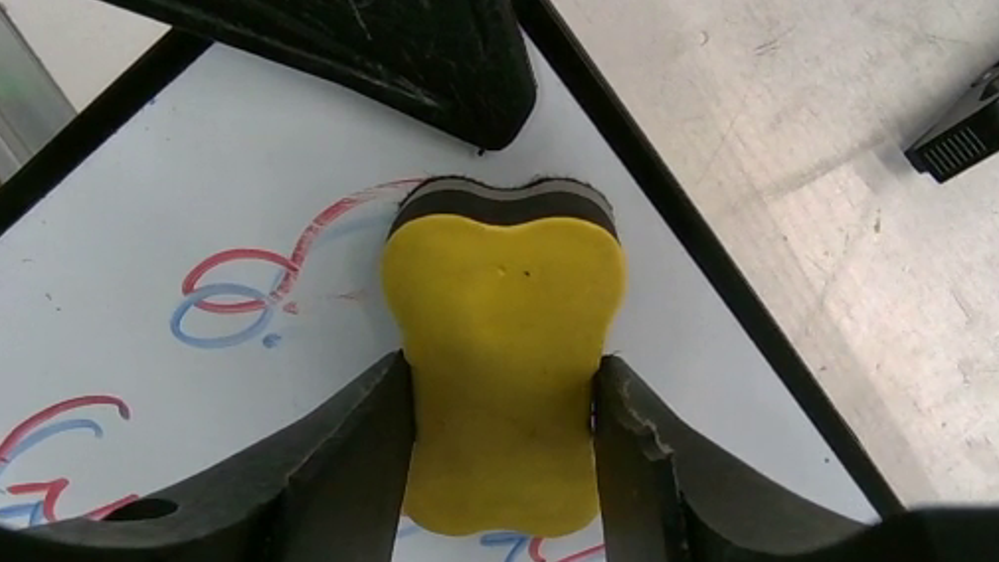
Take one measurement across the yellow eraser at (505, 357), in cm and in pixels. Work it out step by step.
Physical size ≈ 3.4 cm
Edges: (406, 357), (600, 357)
Size in pixels = 600 − 406 = 194 px
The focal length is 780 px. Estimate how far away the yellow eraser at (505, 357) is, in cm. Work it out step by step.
Distance from the camera = focal length × physical size / size in pixels = 780 × 3.4 / 194 = 13.7 cm
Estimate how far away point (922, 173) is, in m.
0.243
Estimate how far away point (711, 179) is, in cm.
25.0
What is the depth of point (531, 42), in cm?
12.4
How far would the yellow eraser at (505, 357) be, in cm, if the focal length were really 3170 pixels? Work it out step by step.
Distance from the camera = focal length × physical size / size in pixels = 3170 × 3.4 / 194 = 55.6 cm
